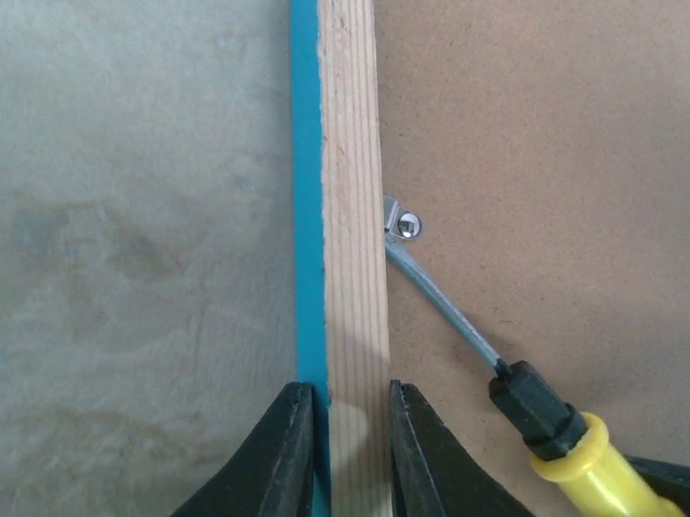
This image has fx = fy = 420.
**Estimate depth: pixel (371,24). Roughly is fine. Answer in a sentence.**
Pixel (371,24) is at a depth of 4 inches.

**How far from the camera would you say pixel (273,158) is? Roughly is fine. Answer in a sentence.**
The camera sees pixel (273,158) at a depth of 4 inches.

**For this image, is the camera closer to pixel (166,432) or not, when compared with pixel (498,418)?**
Yes

**What depth would a depth sensor at the camera report for pixel (257,68)? Roughly is fine. Answer in a sentence.**
The camera depth at pixel (257,68) is 4 inches.

**How far is it from pixel (273,158) over to pixel (498,418)? Roughly is fine. Answer in a sentence.**
Measured point to point, pixel (273,158) and pixel (498,418) are 4 inches apart.

